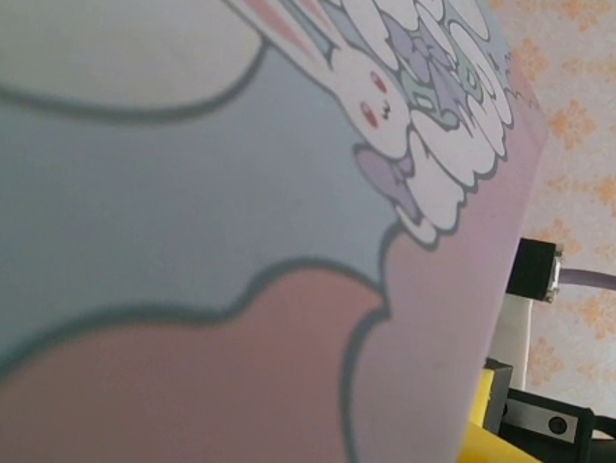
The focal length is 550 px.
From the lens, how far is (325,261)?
0.06 m

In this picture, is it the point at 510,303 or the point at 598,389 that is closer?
the point at 510,303

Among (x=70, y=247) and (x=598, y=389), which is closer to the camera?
(x=70, y=247)

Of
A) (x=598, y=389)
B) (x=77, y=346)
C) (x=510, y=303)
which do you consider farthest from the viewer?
(x=598, y=389)

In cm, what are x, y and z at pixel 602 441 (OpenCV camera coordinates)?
(13.1, 9.4, 23.4)

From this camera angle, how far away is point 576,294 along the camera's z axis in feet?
2.02

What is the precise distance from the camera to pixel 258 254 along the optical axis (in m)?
0.05

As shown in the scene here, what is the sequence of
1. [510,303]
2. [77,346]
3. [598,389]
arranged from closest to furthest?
[77,346] → [510,303] → [598,389]

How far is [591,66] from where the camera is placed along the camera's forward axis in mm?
616

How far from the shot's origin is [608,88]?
2.003 ft

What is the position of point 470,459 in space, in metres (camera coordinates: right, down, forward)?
(0.021, 0.029, 0.068)

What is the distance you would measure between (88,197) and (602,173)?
675mm

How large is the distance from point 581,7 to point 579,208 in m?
0.24

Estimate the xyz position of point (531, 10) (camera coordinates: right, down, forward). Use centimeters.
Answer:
(27.1, -26.8, 63.8)

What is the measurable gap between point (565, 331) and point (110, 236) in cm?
66.6

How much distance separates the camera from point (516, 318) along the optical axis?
0.669ft

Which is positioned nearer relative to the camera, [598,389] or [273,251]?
[273,251]

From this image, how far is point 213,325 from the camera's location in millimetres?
47

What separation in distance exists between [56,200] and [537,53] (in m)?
0.70

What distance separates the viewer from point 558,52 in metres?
0.63

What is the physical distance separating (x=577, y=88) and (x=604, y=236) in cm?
17.7

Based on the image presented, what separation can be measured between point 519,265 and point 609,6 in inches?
22.33

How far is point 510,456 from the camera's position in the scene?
0.226 feet
